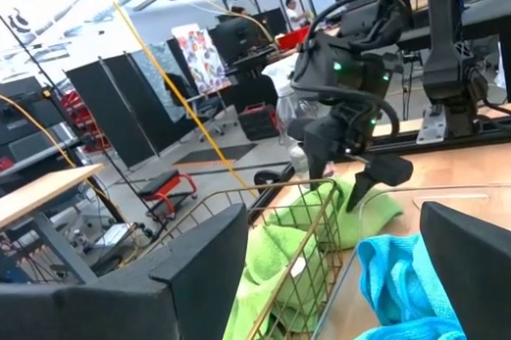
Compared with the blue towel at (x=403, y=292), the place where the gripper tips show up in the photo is higher.
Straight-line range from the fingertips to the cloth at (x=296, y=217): 0.37m.
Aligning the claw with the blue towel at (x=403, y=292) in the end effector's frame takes 0.07m right and 0.14m down.
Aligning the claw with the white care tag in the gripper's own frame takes 0.01m left and 0.15m down.
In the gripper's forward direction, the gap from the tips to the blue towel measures 0.12m.
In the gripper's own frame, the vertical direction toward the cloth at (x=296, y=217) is down.
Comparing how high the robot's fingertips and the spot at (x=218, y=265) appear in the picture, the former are higher.
